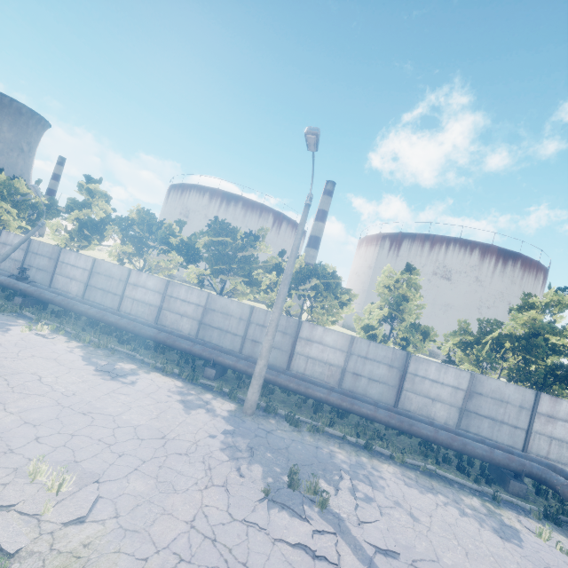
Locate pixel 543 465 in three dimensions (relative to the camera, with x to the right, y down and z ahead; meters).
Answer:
(10.30, 7.20, 11.27)

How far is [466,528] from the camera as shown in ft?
25.7

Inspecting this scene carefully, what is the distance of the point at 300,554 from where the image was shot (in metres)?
5.59

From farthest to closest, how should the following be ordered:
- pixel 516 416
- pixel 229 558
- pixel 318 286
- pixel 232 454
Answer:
pixel 318 286 → pixel 516 416 → pixel 232 454 → pixel 229 558

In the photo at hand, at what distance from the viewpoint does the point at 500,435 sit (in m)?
13.4

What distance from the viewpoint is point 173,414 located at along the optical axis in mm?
9391

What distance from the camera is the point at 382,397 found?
14609 millimetres

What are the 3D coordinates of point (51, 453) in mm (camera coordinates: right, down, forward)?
(-5191, 3767, 6328)

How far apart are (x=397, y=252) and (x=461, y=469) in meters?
73.8

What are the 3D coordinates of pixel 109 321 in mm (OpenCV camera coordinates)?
(-9101, 1968, 14820)

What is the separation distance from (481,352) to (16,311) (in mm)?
25881

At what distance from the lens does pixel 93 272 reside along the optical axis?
747 inches

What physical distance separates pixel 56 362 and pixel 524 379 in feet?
71.0

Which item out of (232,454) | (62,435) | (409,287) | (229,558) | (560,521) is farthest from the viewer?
(409,287)

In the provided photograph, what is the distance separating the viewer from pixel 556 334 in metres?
18.8

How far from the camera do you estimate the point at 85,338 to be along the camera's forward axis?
1350 centimetres

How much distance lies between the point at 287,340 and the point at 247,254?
5.78 meters

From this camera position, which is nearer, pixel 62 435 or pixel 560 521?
pixel 62 435

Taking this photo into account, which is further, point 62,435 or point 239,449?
point 239,449

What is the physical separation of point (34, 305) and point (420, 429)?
21049 millimetres

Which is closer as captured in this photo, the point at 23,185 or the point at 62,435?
the point at 62,435

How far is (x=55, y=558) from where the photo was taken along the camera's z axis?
4.32 m

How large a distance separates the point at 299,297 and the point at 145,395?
11543 mm
